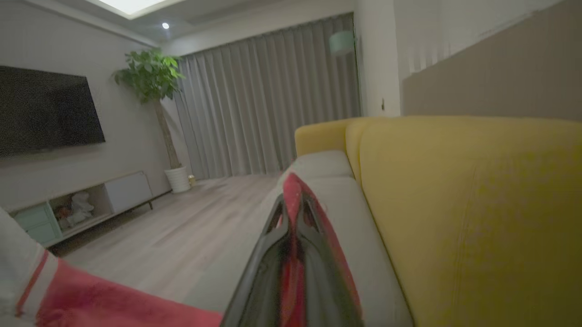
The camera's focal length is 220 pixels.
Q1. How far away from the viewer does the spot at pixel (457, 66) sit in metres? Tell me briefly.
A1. The camera is 0.79 m from the spot at pixel (457, 66).

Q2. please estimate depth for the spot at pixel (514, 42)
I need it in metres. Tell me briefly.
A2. Looks like 0.52 m.

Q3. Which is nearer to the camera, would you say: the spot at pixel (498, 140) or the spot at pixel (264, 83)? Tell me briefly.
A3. The spot at pixel (498, 140) is in front.

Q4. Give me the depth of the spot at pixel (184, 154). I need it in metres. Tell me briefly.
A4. 3.89 m.

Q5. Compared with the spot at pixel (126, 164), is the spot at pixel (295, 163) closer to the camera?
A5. Yes

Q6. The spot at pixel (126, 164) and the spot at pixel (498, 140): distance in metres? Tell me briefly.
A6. I'd say 3.43 m.

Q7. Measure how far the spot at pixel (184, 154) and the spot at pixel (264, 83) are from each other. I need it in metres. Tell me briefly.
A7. Best guess: 1.83 m.

